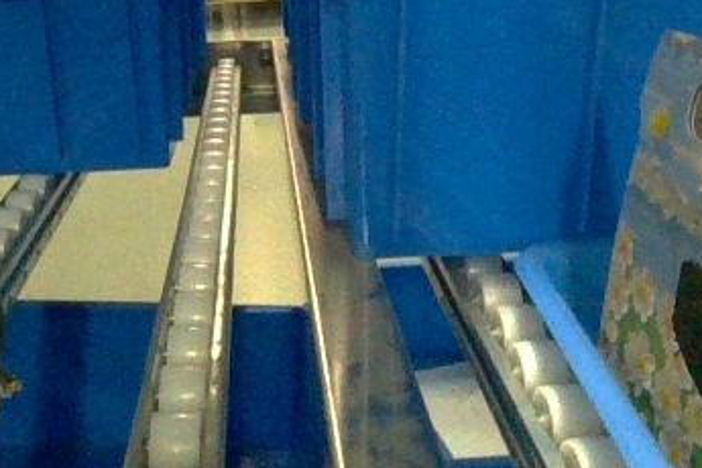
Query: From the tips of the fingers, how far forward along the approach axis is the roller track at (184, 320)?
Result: approximately 0.254 m
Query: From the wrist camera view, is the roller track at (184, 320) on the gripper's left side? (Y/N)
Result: Y
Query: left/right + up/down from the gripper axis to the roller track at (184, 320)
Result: left: 0.058 m and down: 0.256 m
